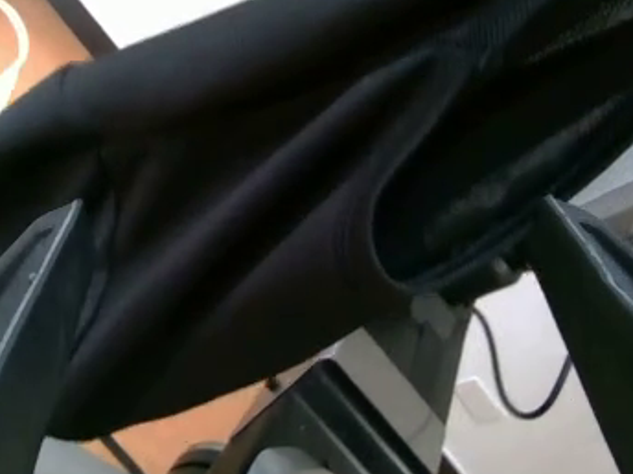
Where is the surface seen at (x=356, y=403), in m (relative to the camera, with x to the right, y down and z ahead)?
(0.030, 0.128, 0.461)

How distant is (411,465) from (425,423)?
1.57 inches

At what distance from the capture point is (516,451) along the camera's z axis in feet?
6.033

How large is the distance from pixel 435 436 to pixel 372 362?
0.088 m

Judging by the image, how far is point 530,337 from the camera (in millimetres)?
1581

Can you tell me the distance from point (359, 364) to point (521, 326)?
1.212 metres

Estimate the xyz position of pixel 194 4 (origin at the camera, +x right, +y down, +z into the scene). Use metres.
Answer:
(-0.299, -0.566, 1.440)

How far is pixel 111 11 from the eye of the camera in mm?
1529

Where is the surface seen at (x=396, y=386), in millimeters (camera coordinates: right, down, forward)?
(64, 122, 491)

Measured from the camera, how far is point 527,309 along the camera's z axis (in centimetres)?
151.0

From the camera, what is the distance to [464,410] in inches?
71.02

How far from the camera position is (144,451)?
122.7 cm

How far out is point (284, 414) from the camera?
42.7 cm

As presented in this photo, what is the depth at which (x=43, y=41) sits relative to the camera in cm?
148.7

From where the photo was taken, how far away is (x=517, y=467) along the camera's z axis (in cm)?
185.8
